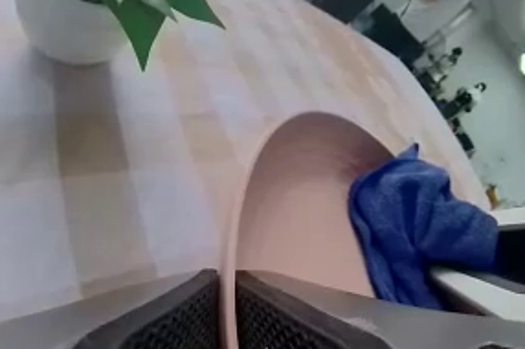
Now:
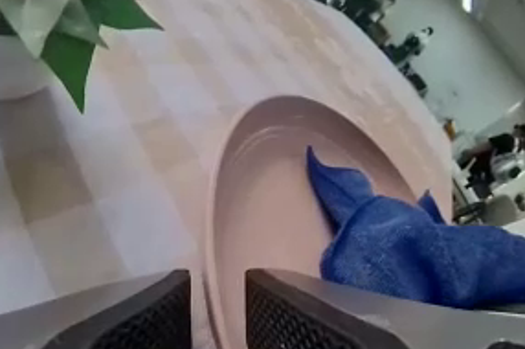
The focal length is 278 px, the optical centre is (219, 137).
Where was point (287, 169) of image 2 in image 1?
[320, 187]
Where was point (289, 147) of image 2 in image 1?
[324, 166]
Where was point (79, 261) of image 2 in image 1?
[103, 222]
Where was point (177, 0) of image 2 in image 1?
[238, 15]
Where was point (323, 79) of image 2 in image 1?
[370, 115]
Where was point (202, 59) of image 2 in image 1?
[254, 71]
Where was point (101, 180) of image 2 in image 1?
[141, 155]
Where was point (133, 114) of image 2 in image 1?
[181, 104]
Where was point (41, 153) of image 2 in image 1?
[90, 117]
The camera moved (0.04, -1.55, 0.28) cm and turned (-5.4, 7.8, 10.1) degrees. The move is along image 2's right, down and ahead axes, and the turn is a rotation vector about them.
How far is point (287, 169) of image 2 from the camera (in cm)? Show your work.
Same point in image 1: (320, 187)
Lens distortion: small
Without the rotation = (320, 187) rotated by (5.4, -7.8, -10.1) degrees = (283, 145)
Shift in y = 145 - 169 = -24 px
Pixels from centre = 145 - 137 = 8 px
Depth = (focal length * move down - pixels from centre * move ahead) / shift = (278 * (-1.55) - 8 * 0.28) / (-24) = (-430.9 - 2.24) / (-24) = -433.14 / (-24) = 18.0 cm
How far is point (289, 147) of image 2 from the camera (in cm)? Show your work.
Same point in image 1: (324, 166)
Lens distortion: small
Without the rotation = (324, 166) rotated by (5.4, -7.8, -10.1) degrees = (284, 124)
Shift in y = 124 - 147 = -23 px
Pixels from centre = 124 - 137 = -13 px
Depth = (focal length * move down - pixels from centre * move ahead) / shift = (278 * (-1.55) - (-13) * 0.28) / (-23) = (-430.9 - (-3.64)) / (-23) = -427.26 / (-23) = 18.6 cm
